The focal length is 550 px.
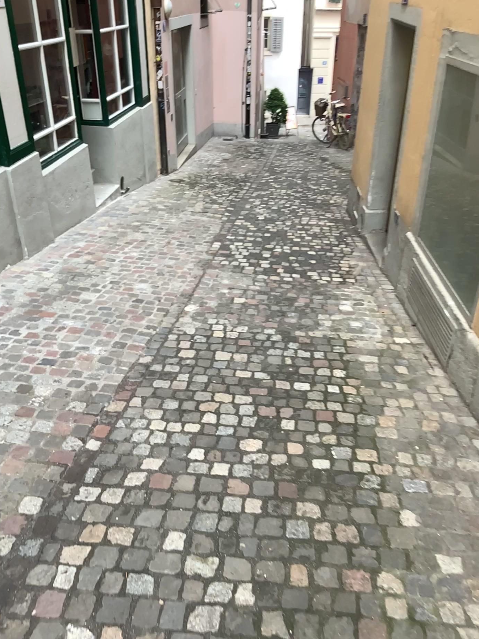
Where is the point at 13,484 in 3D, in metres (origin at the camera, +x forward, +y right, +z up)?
(2.29, -0.94, -0.69)

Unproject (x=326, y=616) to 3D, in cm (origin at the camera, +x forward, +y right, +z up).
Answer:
(177, 28, -95)

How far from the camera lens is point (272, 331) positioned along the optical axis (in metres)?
3.72

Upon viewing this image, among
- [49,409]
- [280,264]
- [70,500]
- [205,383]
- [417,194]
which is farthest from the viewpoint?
[280,264]

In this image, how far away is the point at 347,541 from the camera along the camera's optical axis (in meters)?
2.07

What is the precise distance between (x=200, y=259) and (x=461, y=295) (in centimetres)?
237

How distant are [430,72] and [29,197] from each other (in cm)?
327

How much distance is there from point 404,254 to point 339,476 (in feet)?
7.67

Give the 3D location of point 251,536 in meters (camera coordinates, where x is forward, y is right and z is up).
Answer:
(2.08, 0.05, -0.82)

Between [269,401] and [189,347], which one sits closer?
[269,401]

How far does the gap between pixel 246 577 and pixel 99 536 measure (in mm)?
576

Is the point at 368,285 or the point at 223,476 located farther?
the point at 368,285

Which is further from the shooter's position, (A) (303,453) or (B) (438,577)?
(A) (303,453)

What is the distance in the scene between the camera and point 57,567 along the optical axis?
192 cm

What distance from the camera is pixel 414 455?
100 inches

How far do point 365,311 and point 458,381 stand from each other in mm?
1093

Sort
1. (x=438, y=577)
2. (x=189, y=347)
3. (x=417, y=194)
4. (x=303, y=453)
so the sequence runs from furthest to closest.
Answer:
(x=417, y=194) > (x=189, y=347) > (x=303, y=453) > (x=438, y=577)

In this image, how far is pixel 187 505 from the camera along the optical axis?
2.21 meters

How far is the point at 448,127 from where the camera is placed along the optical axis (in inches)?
130

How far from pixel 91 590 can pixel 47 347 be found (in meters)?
1.83

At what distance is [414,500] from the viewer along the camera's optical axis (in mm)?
2279

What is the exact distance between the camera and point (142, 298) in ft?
13.5

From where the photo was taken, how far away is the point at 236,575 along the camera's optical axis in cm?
191
